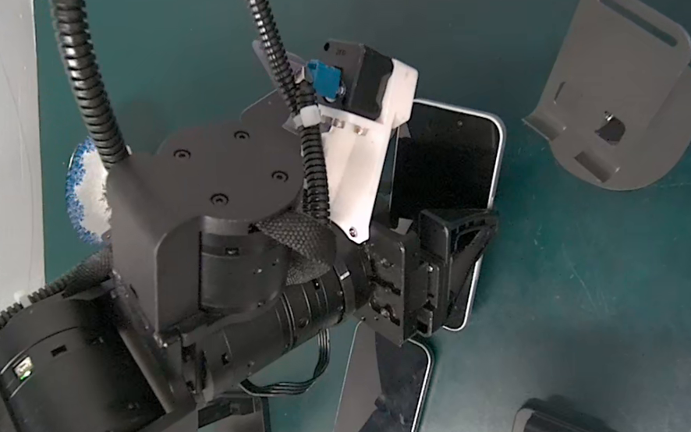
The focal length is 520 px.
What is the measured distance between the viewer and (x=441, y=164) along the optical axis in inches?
14.45

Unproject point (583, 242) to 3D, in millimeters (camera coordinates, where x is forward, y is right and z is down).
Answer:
(359, 159, 18)

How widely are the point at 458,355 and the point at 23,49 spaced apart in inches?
29.87

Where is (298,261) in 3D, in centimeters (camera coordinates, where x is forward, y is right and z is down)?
(23.7, -2.1, 2.0)

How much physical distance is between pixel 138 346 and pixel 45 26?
2.448 ft

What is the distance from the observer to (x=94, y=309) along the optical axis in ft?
0.70

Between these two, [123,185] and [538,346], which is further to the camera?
[538,346]

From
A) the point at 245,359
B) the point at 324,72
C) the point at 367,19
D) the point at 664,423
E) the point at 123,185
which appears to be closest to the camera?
the point at 123,185

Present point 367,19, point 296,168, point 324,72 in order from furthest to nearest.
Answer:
point 367,19, point 324,72, point 296,168

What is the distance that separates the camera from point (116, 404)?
0.619 feet

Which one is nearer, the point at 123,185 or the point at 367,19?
the point at 123,185

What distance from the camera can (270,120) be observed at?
8.53 inches

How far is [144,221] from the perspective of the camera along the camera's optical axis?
17.9 centimetres

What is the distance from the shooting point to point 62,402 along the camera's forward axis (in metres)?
0.19

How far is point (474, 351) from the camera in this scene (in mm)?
394

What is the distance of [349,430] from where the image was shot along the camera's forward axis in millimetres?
442

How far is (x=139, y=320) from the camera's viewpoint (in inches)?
7.95

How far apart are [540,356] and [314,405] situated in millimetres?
205

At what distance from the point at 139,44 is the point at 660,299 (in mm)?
597

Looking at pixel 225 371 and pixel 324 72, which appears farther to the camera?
pixel 324 72

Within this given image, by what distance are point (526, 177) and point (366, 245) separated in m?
0.16

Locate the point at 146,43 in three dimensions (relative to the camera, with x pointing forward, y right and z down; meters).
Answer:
(0.641, -0.242, -0.194)

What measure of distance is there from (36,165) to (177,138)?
700 millimetres
